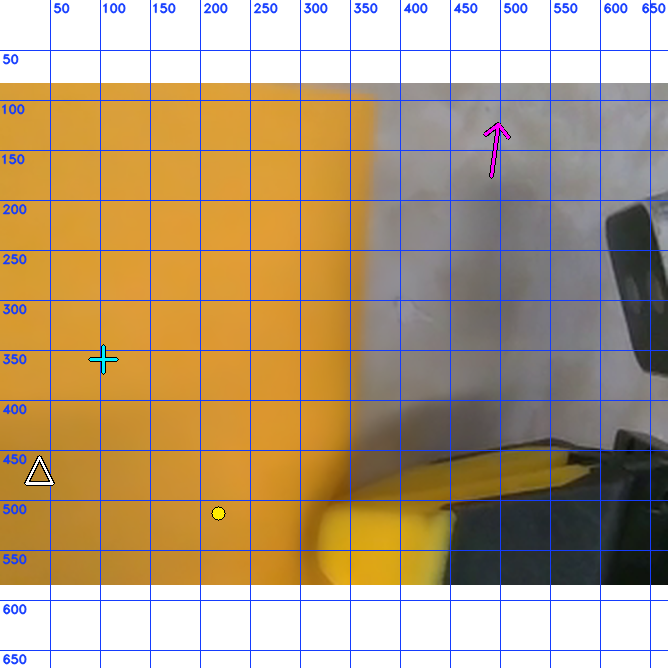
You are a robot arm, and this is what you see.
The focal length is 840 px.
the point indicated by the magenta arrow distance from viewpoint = 23.6 cm
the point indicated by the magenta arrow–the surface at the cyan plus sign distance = 13.3 cm
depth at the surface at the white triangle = 15.2 cm
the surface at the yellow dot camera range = 18.2 cm
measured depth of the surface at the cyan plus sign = 15.8 cm
